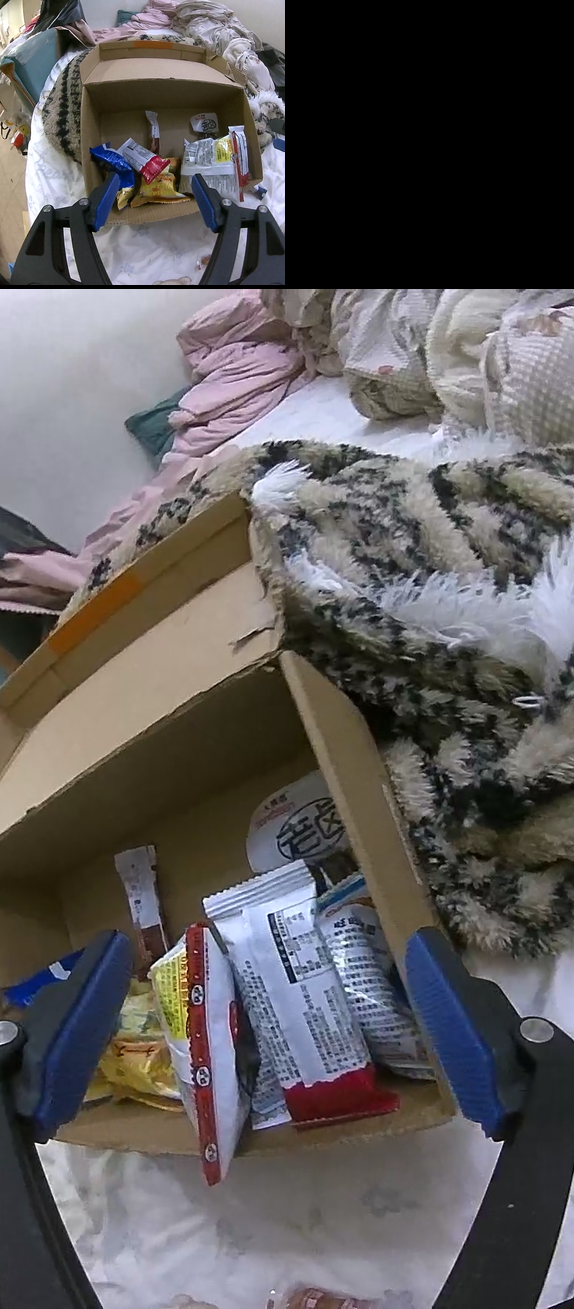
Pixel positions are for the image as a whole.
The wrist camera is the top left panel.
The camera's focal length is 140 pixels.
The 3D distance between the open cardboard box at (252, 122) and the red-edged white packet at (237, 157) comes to 3.6 inches.
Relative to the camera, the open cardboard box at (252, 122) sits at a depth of 7.2 inches.
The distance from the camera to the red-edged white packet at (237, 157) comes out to 6.1 inches.
